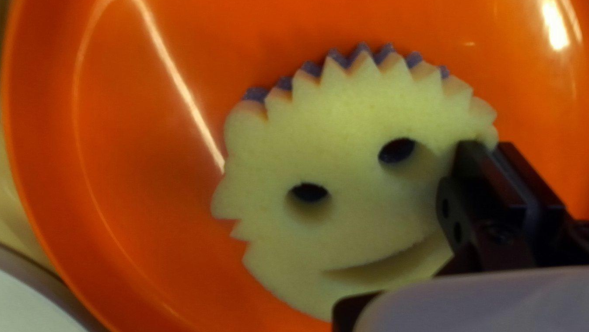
How much distance separates the camera from the point at 115,243?
Options: 22 centimeters | 11 centimeters | 43 centimeters
Answer: 22 centimeters
Is the separation between the point at 495,276 and the camera under 10 centimeters?
Options: No | Yes
Answer: Yes
depth of the point at 580,58
Options: 18 centimeters | 12 centimeters
Answer: 18 centimeters
From this vantage point, how far off is the point at 586,25?
Options: 17 centimeters | 30 centimeters
Answer: 17 centimeters
camera to the point at 23,60 distance pls
Options: 28 centimeters | 17 centimeters
Answer: 17 centimeters
How far back from the lens is the point at 425,119?
Options: 26 centimeters | 8 centimeters | 5 centimeters | 15 centimeters
Answer: 15 centimeters
